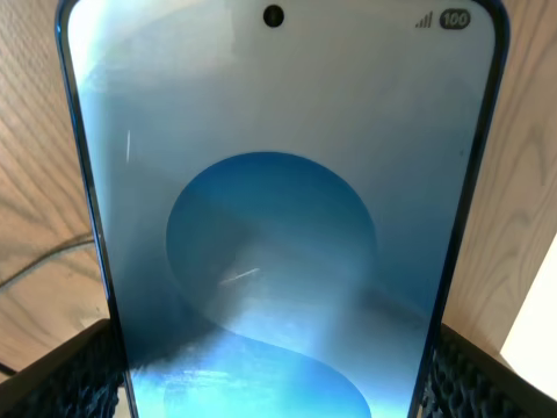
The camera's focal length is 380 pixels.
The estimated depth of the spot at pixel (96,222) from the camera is 7.6 cm.
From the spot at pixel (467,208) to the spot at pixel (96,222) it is 7.4 cm.
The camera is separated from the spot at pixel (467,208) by 7.3 cm.
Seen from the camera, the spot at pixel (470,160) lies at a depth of 6.8 cm.
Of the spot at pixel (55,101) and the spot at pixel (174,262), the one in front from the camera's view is the spot at pixel (174,262).
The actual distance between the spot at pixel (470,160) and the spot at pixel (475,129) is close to 0.6 cm.
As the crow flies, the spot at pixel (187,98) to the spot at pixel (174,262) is 3.4 cm.
